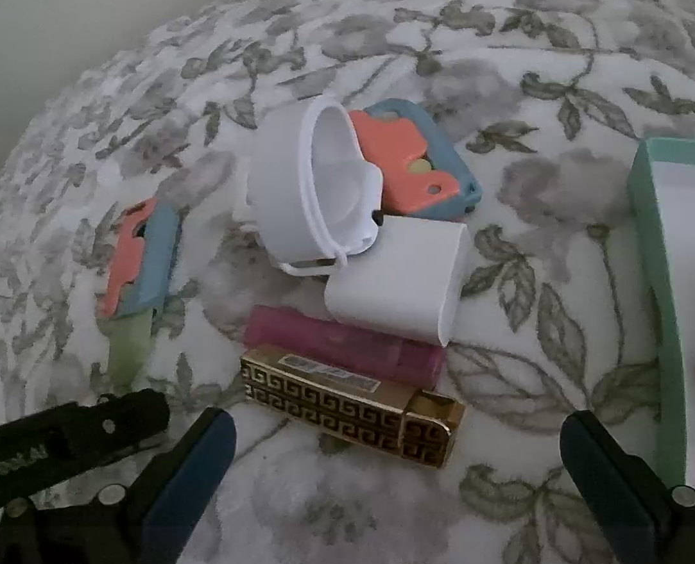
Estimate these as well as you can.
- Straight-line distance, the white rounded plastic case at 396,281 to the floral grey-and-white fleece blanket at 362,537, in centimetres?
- Just about 9.4 cm.
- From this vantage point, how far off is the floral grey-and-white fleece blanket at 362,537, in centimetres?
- Approximately 12.2 cm.
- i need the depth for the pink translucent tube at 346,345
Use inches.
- It's 5.7 in away.
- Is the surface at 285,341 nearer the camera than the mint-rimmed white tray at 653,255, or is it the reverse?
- The mint-rimmed white tray at 653,255 is closer.
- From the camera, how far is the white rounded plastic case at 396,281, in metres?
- The white rounded plastic case at 396,281 sits about 0.131 m away.
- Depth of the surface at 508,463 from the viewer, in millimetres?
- Roughly 118 mm.
